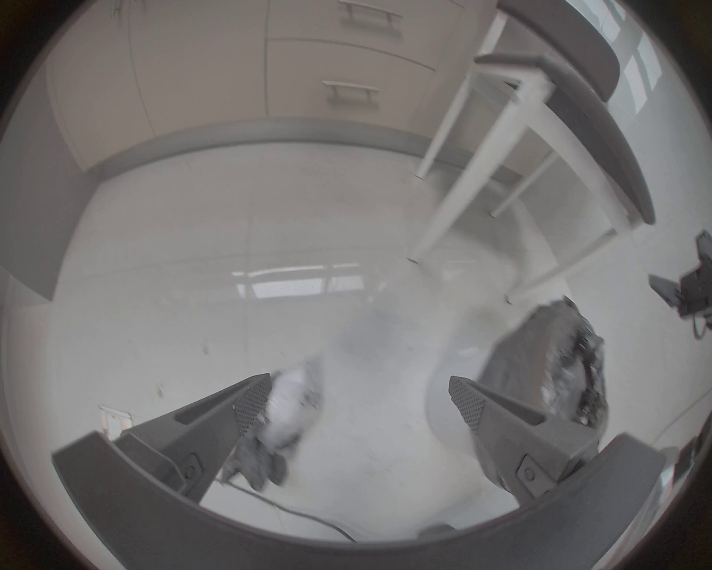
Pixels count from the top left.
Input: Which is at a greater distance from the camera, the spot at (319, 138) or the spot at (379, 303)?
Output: The spot at (319, 138)
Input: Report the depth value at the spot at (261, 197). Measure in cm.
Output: 43.3 centimetres
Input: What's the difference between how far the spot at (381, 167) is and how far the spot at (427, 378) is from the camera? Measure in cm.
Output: 24.3 centimetres
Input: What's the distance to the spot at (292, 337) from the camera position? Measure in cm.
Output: 32.7 centimetres
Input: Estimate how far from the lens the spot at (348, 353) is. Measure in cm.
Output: 33.7 centimetres
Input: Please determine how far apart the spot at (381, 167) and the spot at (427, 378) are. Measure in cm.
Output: 63.9 centimetres
